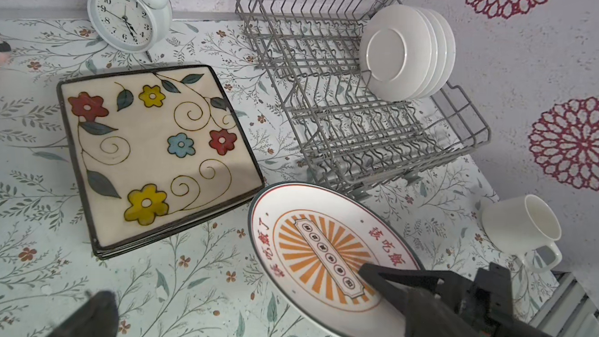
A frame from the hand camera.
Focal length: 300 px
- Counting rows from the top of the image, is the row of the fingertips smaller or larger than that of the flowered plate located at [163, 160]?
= larger
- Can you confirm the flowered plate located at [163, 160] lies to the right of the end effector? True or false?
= false
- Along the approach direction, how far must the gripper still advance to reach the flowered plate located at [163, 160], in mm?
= 272
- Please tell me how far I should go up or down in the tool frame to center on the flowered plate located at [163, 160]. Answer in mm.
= down: 114
